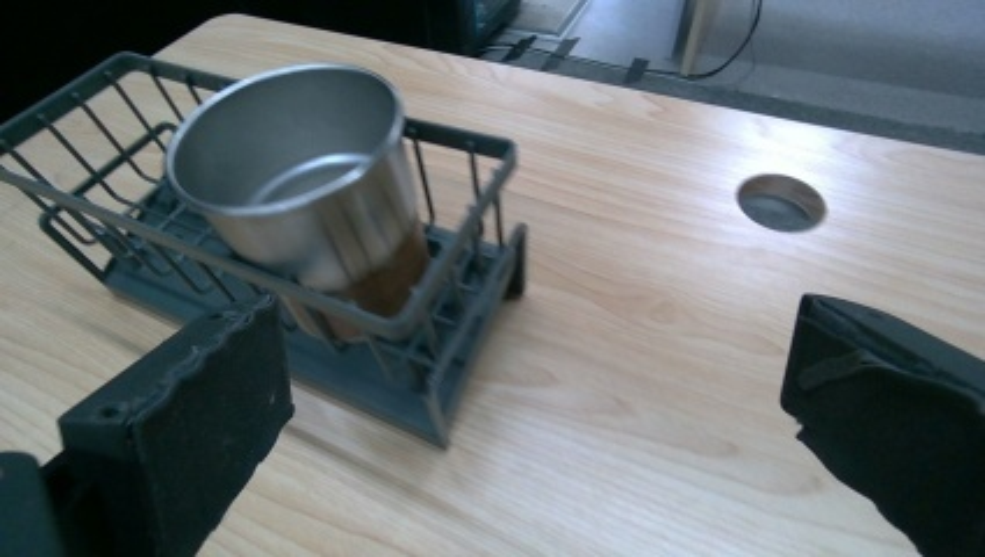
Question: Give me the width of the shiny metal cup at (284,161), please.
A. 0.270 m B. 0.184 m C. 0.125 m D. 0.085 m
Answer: D

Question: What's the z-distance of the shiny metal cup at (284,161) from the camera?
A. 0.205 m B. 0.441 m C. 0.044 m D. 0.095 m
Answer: A

